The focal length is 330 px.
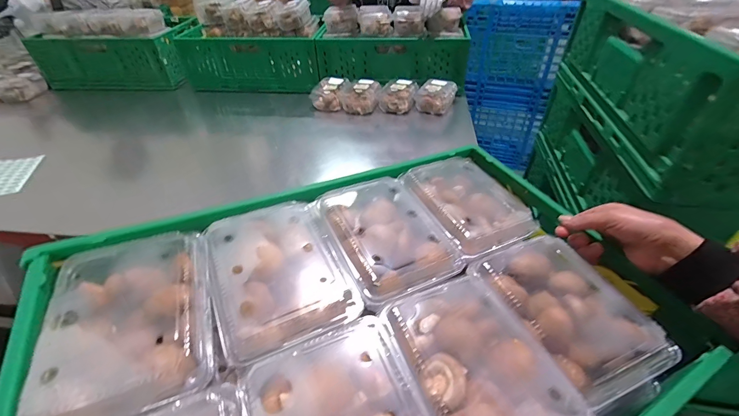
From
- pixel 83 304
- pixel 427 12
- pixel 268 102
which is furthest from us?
pixel 268 102

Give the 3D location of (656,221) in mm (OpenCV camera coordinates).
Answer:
(309, 15, 357)

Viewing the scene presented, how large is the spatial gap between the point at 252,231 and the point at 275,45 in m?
1.18

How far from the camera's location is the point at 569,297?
1.156 feet

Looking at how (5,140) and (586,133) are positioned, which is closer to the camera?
(586,133)

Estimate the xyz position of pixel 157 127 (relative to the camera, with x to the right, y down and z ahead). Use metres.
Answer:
(-0.982, -0.374, 1.537)

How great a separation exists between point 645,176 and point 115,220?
89.67 inches

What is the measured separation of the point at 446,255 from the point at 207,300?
25.8 cm

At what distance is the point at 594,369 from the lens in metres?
0.32

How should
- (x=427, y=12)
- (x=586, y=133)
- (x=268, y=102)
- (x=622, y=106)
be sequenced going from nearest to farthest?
(x=622, y=106)
(x=586, y=133)
(x=427, y=12)
(x=268, y=102)

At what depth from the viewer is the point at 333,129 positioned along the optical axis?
131.8 centimetres

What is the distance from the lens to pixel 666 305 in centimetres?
37.2

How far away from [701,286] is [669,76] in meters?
0.34

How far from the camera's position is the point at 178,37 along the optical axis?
1.35 metres

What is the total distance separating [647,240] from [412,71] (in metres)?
1.13

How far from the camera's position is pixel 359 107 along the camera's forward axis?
1248mm

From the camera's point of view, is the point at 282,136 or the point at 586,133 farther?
the point at 282,136

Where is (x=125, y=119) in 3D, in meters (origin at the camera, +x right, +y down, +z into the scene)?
(-1.114, -0.401, 1.513)

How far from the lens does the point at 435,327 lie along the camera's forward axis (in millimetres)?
328

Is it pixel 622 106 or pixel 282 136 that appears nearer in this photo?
pixel 622 106

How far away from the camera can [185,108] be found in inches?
59.18

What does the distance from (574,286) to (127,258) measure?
1.524ft

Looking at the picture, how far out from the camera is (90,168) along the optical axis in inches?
69.21
